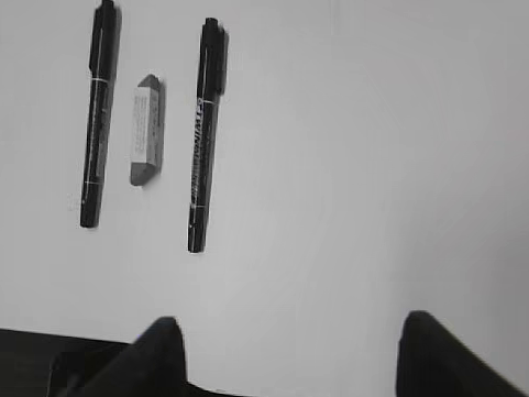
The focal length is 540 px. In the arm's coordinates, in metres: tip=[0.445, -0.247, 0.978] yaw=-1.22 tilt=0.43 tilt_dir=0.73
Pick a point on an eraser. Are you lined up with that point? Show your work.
Eraser: pixel (147, 132)
Where the gripper would land: (341, 276)
Gap right in the picture ~ -0.112 m
Gap up in the picture ~ 0.084 m
Picture right, in the arm's axes = (cos(yaw), sin(yaw)) = (cos(-1.22), sin(-1.22)) = (0.344, -0.939)
Picture up, in the arm's axes = (-sin(yaw), cos(yaw)) = (0.939, 0.344)
Move = gap right * picture right + gap up * picture up = -0.112 * (0.344, -0.939) + 0.084 * (0.939, 0.344) = (0.040, 0.134) m
Goal = tip + move = (0.445, -0.247) + (0.040, 0.134) = (0.485, -0.113) m
Distance to move = sqrt(0.040**2 + 0.134**2) = 0.140 m
Lined up (within 0.02 m)? 0.140 >= 0.02, so no
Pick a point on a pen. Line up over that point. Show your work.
Pen: pixel (94, 189)
Where the gripper would land: (341, 276)
Gap right in the picture ~ -0.149 m
Gap up in the picture ~ 0.051 m
Picture right, in the arm's axes = (cos(yaw), sin(yaw)) = (cos(-1.22), sin(-1.22)) = (0.344, -0.939)
Picture up, in the arm's axes = (-sin(yaw), cos(yaw)) = (0.939, 0.344)
Move = gap right * picture right + gap up * picture up = -0.149 * (0.344, -0.939) + 0.051 * (0.939, 0.344) = (-0.003, 0.157) m
Goal = tip + move = (0.445, -0.247) + (-0.003, 0.157) = (0.442, -0.090) m
Distance to move = sqrt((-0.003)**2 + 0.157**2) = 0.157 m
Lined up before moving (within 0.02 m)? 0.157 >= 0.02, so no
